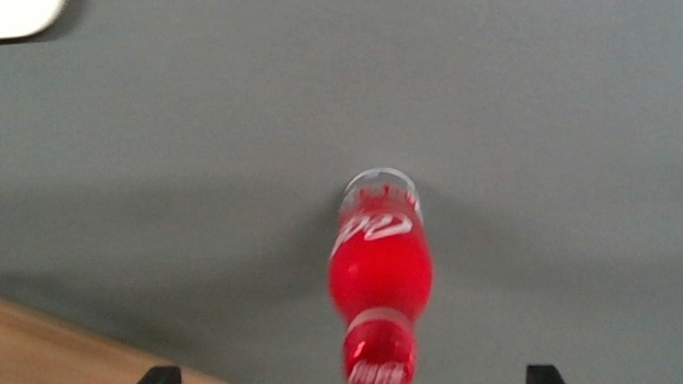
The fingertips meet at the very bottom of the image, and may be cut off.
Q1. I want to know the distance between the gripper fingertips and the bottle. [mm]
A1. about 116 mm

